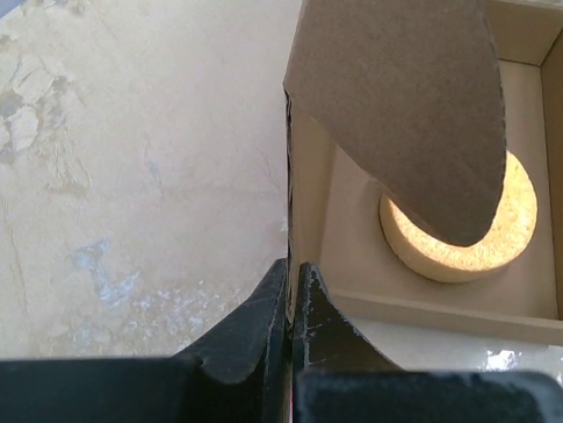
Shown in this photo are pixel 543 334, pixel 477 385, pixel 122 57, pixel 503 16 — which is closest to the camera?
pixel 477 385

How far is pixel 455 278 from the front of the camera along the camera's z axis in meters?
0.308

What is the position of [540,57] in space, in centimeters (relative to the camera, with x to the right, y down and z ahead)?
(23.5, -14.0, 38.4)

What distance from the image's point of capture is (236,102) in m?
0.402

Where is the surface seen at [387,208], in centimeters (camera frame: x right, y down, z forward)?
(7.7, -0.2, 32.5)

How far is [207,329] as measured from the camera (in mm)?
334

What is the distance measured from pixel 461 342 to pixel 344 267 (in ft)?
0.327

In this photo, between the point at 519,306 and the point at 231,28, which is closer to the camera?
the point at 519,306

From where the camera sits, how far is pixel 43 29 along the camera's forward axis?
0.444 m

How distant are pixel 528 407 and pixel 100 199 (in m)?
0.383

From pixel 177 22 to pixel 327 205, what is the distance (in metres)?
0.238

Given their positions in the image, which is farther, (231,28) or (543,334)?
(231,28)

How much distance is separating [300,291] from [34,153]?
0.357 m

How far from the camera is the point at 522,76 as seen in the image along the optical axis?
39.1 cm

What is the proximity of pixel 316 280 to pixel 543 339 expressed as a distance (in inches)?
10.17

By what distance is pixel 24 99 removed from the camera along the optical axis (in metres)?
0.415

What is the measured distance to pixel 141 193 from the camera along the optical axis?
14.80 inches

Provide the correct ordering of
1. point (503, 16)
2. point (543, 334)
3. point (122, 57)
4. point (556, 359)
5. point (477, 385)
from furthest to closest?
1. point (122, 57)
2. point (503, 16)
3. point (556, 359)
4. point (543, 334)
5. point (477, 385)

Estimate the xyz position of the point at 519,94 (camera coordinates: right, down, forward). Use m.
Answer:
(0.214, -0.105, 0.384)

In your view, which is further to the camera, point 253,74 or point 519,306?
point 253,74

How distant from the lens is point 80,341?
33.7 centimetres

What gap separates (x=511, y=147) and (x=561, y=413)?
1.269 feet

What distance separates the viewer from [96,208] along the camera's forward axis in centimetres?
37.4
